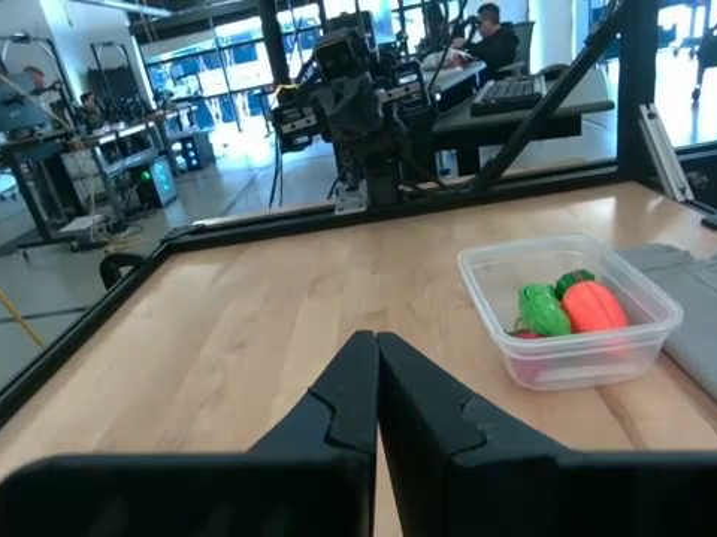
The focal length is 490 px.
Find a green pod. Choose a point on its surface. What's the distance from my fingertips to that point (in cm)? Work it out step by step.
Where the fingertips would meet: at (380, 357), depth ≈ 11.0 cm
Green pod: at (538, 305), depth ≈ 38.1 cm
Ahead = object depth - fingertip depth = 38.1 - 11.0 = 27.1 cm
Right of the fingertips ≈ 15.0 cm
Down from the fingertips ≈ 0.6 cm
Straight-line distance = √(ahead² + right² + down²) = √(27.1² + 15.0² + 0.6²) = 31.0 cm
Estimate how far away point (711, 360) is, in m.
0.328
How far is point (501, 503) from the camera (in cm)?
4.6
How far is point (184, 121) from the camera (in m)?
4.809
